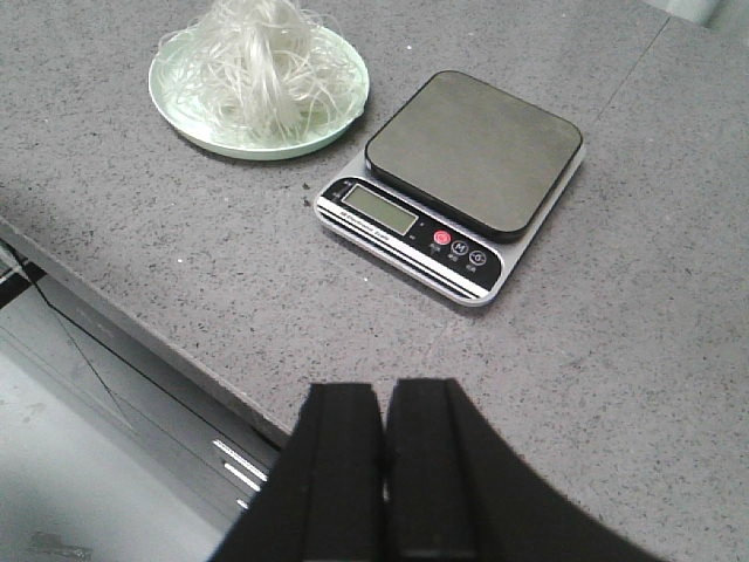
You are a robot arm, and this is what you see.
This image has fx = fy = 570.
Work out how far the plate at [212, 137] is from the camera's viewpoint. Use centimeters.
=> Estimated at 45.6 cm.
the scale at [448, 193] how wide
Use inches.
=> The scale at [448, 193]: about 5.5 in.
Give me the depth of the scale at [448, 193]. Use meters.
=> 0.415 m.
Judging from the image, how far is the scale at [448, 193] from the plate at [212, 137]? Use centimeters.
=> That's roughly 19.2 cm.
